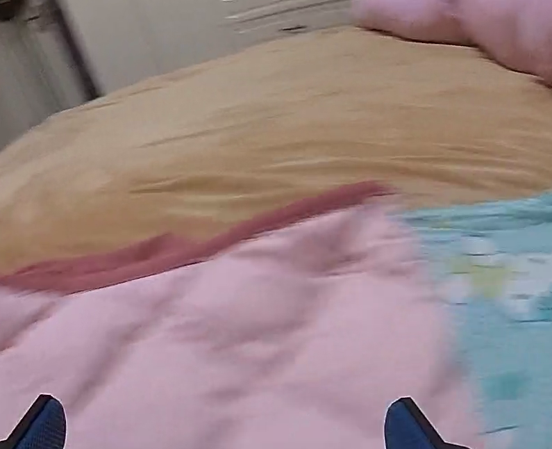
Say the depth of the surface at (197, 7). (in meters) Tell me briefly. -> The surface at (197, 7) sits about 2.145 meters away.
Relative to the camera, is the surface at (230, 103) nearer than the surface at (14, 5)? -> yes
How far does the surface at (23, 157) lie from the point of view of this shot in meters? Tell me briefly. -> About 1.078 meters.
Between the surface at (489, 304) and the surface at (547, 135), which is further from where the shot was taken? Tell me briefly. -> The surface at (547, 135) is the more distant one.
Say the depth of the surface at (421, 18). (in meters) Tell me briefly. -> 1.009 meters, roughly.
